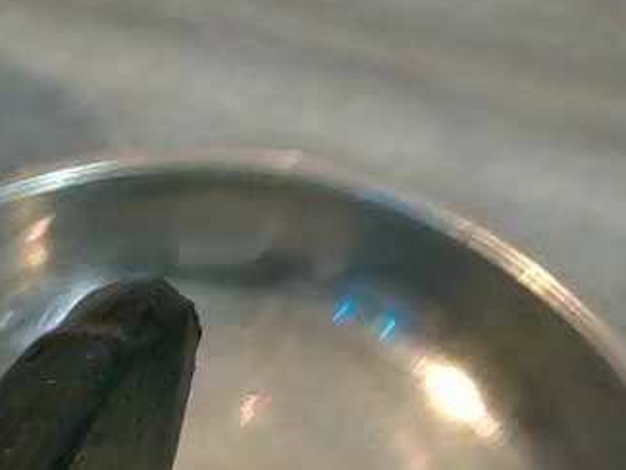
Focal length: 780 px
How much distance separates the camera from the surface at (372, 286)?
Answer: 163 millimeters
What's the distance from my viewpoint to the surface at (214, 272)?
Answer: 162 millimeters
Give me the depth of the surface at (505, 201).
Answer: 209 millimeters
